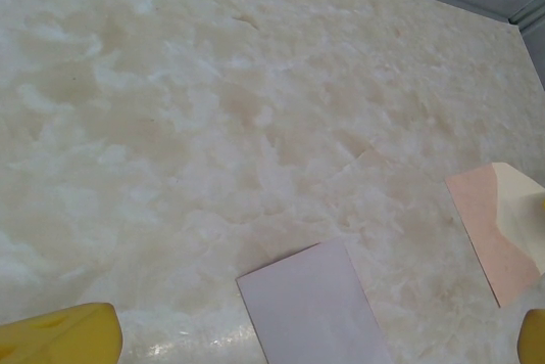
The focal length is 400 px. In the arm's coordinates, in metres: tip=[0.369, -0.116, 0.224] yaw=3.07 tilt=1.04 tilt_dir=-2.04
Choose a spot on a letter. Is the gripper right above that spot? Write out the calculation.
Letter: pixel (318, 341)
Where the gripper would land: (136, 357)
Error right in the image ≈ 0.134 m
Error up in the image ≈ 0.017 m
Image right, in the arm's axes = (cos(yaw), sin(yaw)) = (cos(3.07), sin(3.07)) = (-0.997, 0.072)
Image up, in the arm's axes = (-sin(yaw), cos(yaw)) = (-0.072, -0.997)
Move = error right × image right + error up × image up = 0.134 × (-0.997, 0.072) + 0.017 × (-0.072, -0.997) = (-0.135, -0.007) m
Goal = tip + move = (0.369, -0.116) + (-0.135, -0.007) = (0.234, -0.123) m
Length of the move = √((-0.135)² + (-0.007)²) = 0.135 m
Lined up (within 0.02 m)? 0.135 ≥ 0.02, so no
